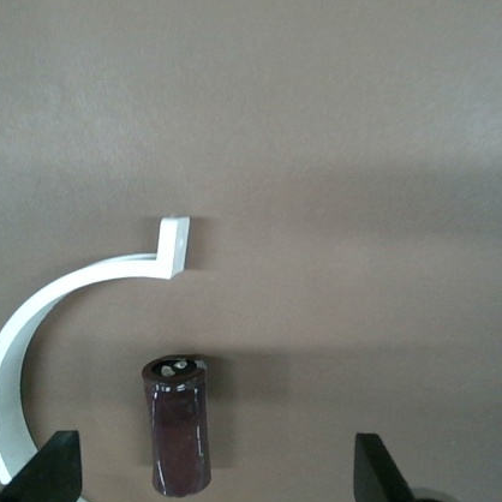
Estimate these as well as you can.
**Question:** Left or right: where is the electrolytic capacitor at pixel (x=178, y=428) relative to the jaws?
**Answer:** Hmm, left.

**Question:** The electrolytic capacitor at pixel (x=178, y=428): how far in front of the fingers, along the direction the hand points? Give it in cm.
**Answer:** About 5 cm along the axis.

